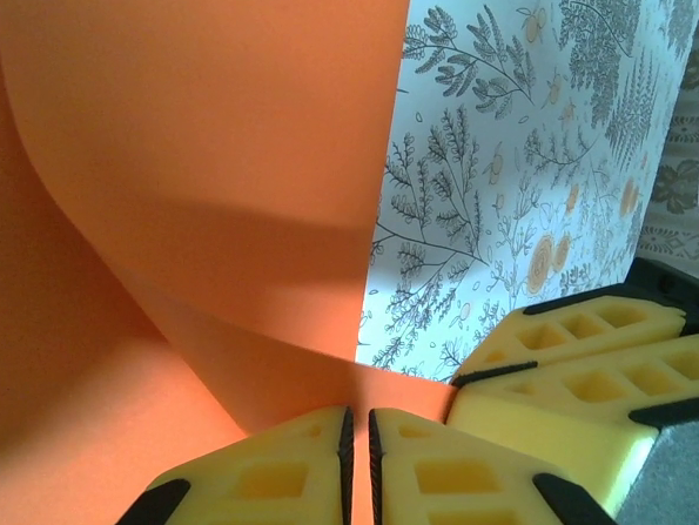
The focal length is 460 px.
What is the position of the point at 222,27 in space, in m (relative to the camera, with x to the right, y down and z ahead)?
(-0.026, -0.048, 0.092)

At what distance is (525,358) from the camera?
0.11m

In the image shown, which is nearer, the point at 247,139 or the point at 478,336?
the point at 247,139

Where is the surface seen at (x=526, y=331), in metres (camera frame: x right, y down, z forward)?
(0.048, 0.019, 0.123)

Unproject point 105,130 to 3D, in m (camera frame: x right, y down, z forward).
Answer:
(-0.043, -0.023, 0.081)

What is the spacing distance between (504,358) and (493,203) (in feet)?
0.38

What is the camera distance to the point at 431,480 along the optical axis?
0.07m

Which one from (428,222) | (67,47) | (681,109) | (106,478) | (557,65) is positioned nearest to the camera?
(67,47)

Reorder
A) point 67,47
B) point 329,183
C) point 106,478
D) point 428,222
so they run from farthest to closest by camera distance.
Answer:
point 428,222
point 329,183
point 106,478
point 67,47

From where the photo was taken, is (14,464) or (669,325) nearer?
(14,464)

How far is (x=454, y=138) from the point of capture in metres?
0.17

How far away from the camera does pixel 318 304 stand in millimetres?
136

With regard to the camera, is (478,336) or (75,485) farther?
(478,336)

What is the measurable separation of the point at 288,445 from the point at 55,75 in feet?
0.23

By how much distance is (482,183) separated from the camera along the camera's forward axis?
7.83 inches

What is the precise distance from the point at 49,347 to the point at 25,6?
2.21 inches

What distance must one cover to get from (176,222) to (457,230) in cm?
12.7

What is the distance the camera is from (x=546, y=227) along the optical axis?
0.28 m

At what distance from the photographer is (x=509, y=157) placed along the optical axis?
0.700 ft

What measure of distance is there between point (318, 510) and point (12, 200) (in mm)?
67

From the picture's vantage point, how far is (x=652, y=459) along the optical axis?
0.286ft

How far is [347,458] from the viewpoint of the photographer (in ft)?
0.24

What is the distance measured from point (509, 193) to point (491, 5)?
8.6cm
